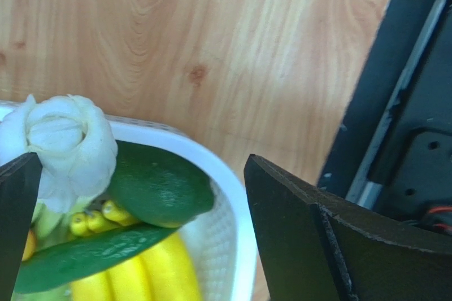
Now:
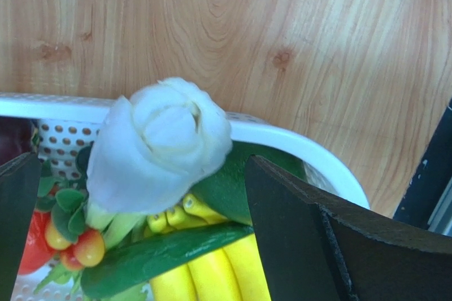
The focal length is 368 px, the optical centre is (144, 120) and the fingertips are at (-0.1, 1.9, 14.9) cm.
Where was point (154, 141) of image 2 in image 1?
[35, 145]
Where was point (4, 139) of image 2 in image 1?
out of view
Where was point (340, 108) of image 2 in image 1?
[249, 122]
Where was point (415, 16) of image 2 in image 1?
[309, 43]
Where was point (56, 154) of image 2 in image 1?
out of view
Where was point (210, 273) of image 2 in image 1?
[126, 279]
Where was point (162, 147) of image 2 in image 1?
[41, 150]
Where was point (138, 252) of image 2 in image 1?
[60, 254]
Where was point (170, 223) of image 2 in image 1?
[90, 227]
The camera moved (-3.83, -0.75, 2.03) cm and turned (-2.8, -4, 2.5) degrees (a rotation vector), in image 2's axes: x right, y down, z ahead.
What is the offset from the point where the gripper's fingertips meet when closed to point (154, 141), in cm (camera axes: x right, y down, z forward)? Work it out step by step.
Same point in image 1: (35, 145)
Lens distortion: small
Without the rotation = (35, 145) rotated by (2.8, 4, -2.5) degrees = (63, 131)
Shift in x = 63 - 154 = -91 px
Pixels from centre = 63 - 144 = -81 px
Depth = (focal length * move right - pixels from centre * move ahead) / shift = (368 * (-3.83) - (-81) * 2.03) / (-91) = (-1409.44 - (-164.43)) / (-91) = -1245.01 / (-91) = 13.7 cm
Right of the camera = (x - centre x) * depth / focal length = (154 - 144) * 13.7 / 368 = 0.4 cm
Down from the camera = (y - centre y) * depth / focal length = (141 - 120) * 13.7 / 368 = 0.8 cm
From the fingertips = (right, down, depth) - fingertips = (0.4, 0.8, 13.7) - (-0.1, 1.9, 14.9) = (0.5, -1.1, -1.2) cm
Between the fingers? maybe
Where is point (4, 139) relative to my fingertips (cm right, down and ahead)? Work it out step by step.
Same point in image 1: out of view, so can't triangulate
Estimated depth: about 25.1 cm
Right of the camera = (x - centre x) * depth / focal length = (4 - 144) * 25.1 / 368 = -9.5 cm
Down from the camera = (y - centre y) * depth / focal length = (139 - 120) * 25.1 / 368 = 1.3 cm
From the fingertips = (right, down, depth) - fingertips = (-9.5, 1.3, 25.1) - (-0.1, 1.9, 14.9) = (-9.4, -0.6, 10.2) cm
Between the fingers? no
